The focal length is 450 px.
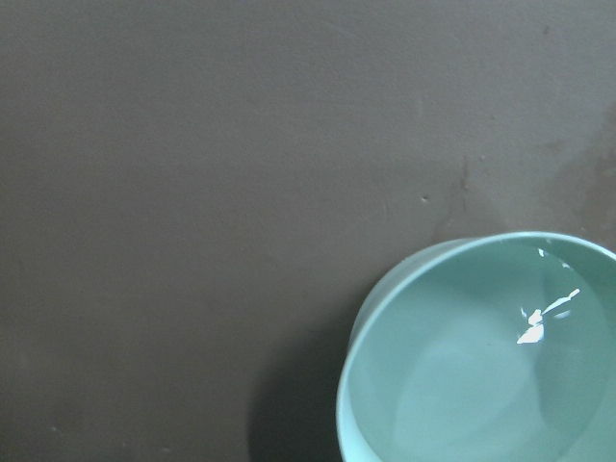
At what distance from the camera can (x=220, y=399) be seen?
191 millimetres

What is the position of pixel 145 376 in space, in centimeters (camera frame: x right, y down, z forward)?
(-6.8, 6.0, 18.7)

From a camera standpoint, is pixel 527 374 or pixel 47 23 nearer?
pixel 47 23

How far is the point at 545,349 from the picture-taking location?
0.186m

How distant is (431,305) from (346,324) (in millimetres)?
36

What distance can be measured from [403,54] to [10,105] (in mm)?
149

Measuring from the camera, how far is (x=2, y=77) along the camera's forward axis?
0.537 feet

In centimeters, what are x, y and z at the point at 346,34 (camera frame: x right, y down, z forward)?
(1.5, -7.5, 16.9)

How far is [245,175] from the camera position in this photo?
0.175m

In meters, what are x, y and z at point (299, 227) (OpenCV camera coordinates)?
(-0.003, -0.002, 0.180)

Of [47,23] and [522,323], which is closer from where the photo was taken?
[47,23]

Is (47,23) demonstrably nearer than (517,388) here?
Yes

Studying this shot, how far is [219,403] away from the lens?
7.52 inches

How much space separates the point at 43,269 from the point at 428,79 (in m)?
0.169

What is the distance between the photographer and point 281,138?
0.174 meters

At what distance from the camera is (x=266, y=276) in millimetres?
183

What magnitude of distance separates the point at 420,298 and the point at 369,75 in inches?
3.56

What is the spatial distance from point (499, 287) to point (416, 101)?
0.082m

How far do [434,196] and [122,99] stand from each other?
12.7 centimetres

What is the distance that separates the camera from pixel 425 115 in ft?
0.577

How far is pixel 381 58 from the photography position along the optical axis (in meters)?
0.171
